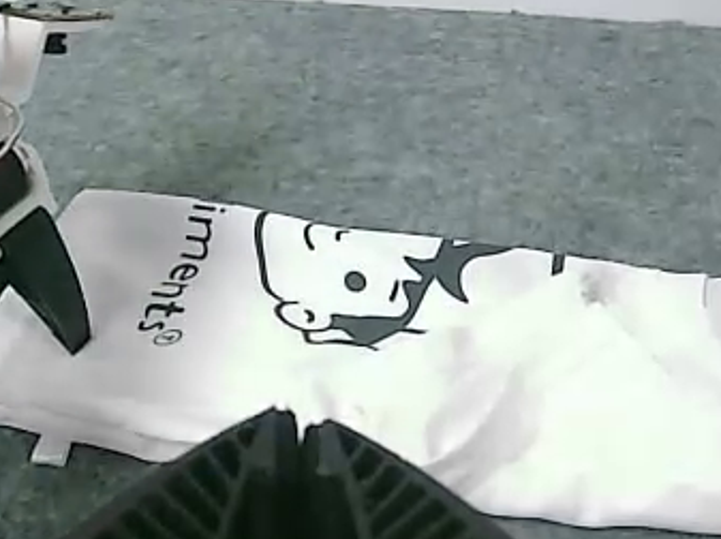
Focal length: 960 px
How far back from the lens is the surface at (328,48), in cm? 57.9
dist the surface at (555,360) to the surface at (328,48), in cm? 28.2
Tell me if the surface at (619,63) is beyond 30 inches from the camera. no
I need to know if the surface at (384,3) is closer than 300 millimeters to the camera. no
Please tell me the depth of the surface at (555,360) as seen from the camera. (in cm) 37.4
